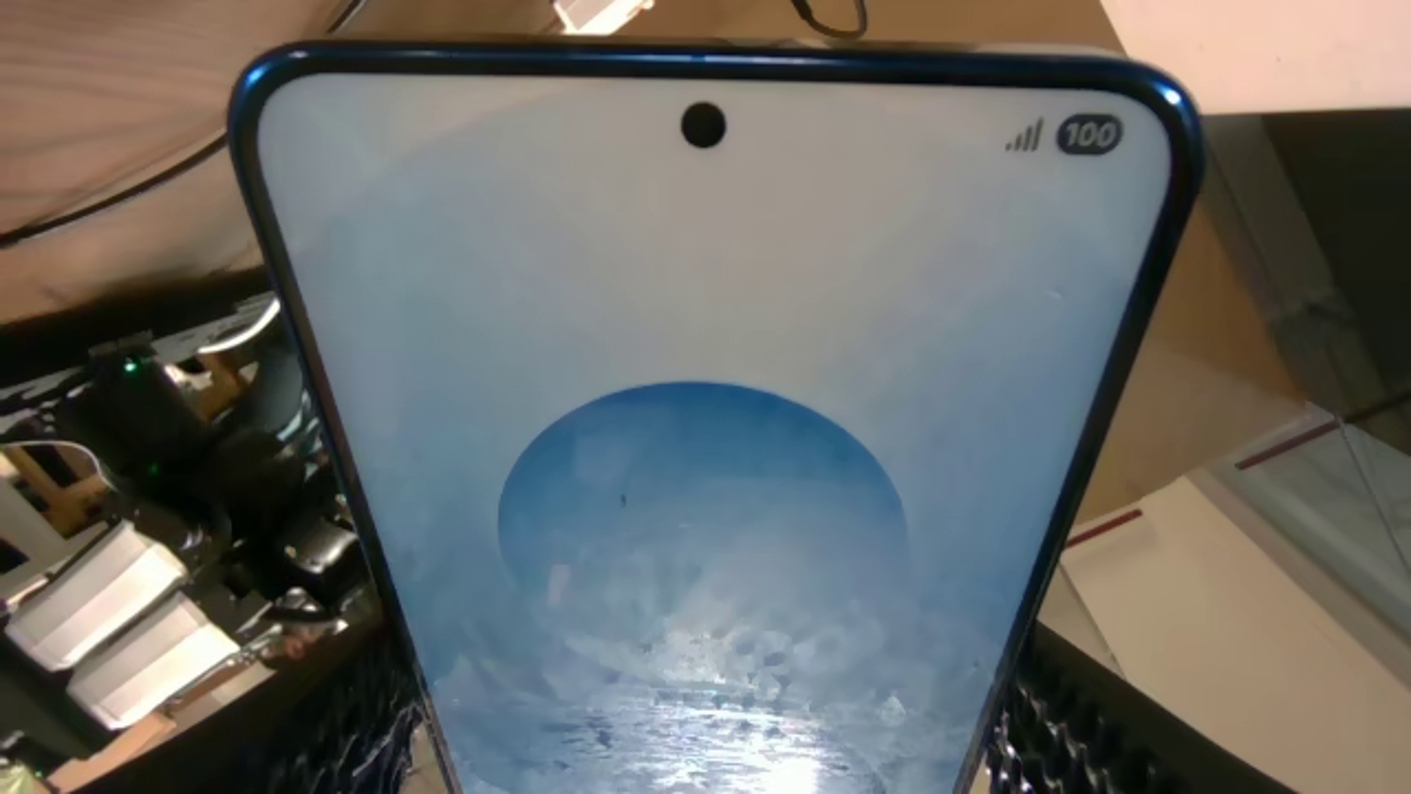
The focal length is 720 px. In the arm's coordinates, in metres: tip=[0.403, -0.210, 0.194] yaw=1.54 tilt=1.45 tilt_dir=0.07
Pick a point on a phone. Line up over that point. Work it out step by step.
Phone: pixel (706, 442)
Where the gripper would land: (704, 651)
Error right in the picture: about 0.020 m
Error up in the picture: about 0.008 m
Picture right, in the arm's axes = (cos(yaw), sin(yaw)) = (cos(1.54), sin(1.54)) = (0.031, 1.000)
Picture up, in the arm's axes = (-sin(yaw), cos(yaw)) = (-1.000, 0.031)
Move = error right * picture right + error up * picture up = 0.020 * (0.031, 1.000) + 0.008 * (-1.000, 0.031) = (-0.007, 0.020) m
Goal = tip + move = (0.403, -0.210) + (-0.007, 0.020) = (0.396, -0.190) m
Length of the move = sqrt((-0.007)^2 + 0.020^2) = 0.021 m
Lined up already (within 0.02 m)? 0.021 >= 0.02, so no
